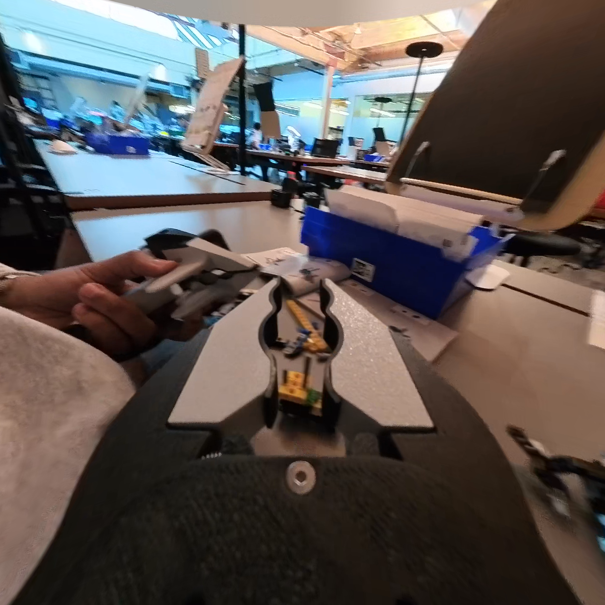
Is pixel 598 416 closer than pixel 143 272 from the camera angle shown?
No

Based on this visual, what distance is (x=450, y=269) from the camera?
31.5cm

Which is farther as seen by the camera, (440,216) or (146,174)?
(146,174)

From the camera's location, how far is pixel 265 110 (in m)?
2.640

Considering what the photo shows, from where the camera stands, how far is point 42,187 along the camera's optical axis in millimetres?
748

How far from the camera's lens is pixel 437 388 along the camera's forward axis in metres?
0.073

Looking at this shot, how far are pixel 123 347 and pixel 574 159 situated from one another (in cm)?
60.0

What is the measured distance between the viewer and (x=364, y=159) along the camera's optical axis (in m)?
4.556

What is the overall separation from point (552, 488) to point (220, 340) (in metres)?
0.249

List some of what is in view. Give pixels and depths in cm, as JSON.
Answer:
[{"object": "paper instruction sheet", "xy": [281, 262], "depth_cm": 46.6}]

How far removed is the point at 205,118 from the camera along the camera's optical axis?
1.219 m

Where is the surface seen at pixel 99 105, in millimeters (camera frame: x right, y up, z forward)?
(-3568, 3468, 4467)

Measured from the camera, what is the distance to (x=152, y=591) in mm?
37

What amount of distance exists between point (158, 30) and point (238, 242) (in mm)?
6730

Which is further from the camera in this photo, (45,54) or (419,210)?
(45,54)

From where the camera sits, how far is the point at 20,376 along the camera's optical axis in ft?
0.462

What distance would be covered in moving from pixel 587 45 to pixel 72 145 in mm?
2596

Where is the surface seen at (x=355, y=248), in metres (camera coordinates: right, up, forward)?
(0.088, 0.088, 0.416)
